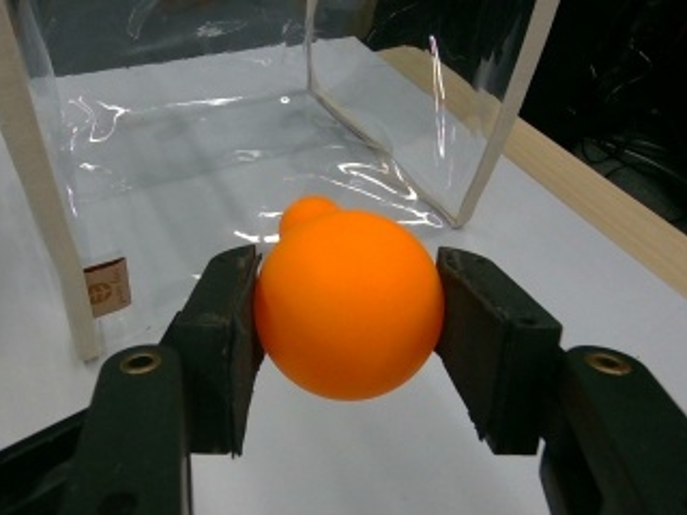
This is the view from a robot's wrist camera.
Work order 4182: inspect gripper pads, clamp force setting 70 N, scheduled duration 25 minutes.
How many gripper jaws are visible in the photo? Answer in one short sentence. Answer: There are two gripper jaws visible.
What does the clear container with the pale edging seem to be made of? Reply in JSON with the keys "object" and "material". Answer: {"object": "clear container", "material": "transparent plastic"}
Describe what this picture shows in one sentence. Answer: A dark gripper holds a bright orange round object above a white surface, in front of a clear plastic container with pale edging.
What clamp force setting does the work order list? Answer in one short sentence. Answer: The clamp force setting is 70 N.
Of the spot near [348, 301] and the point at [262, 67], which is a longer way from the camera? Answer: The point at [262, 67].
